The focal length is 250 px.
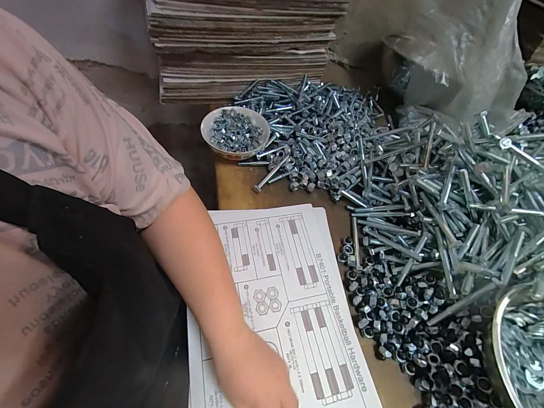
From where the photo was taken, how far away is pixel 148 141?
25.9cm

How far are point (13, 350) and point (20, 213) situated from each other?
7.1cm

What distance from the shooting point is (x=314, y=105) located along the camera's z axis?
59.1cm

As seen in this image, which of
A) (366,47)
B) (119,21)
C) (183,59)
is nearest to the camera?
(183,59)

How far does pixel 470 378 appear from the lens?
30.6 centimetres

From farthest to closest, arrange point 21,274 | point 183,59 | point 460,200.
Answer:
point 183,59
point 460,200
point 21,274

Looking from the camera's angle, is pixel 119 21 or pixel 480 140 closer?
pixel 480 140

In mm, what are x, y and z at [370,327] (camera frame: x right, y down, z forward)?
(143, 178, 360)

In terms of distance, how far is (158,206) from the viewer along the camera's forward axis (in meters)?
0.268

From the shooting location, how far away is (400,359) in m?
0.345

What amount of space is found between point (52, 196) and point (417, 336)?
434 mm

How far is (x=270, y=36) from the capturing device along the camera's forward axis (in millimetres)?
528

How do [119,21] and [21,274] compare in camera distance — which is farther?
[119,21]

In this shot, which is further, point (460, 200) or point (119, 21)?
point (119, 21)

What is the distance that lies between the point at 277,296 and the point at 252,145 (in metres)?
0.294

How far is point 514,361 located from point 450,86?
20.75 inches

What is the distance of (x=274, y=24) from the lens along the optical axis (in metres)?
0.523

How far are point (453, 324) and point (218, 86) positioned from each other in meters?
0.618

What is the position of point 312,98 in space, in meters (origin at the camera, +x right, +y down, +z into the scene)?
(0.097, -0.251, 0.595)

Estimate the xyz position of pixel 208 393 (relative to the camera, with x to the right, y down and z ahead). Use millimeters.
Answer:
(-75, 223, 294)

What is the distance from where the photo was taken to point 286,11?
51.4 centimetres

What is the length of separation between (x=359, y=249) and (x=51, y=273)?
41.8cm

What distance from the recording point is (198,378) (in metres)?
0.299
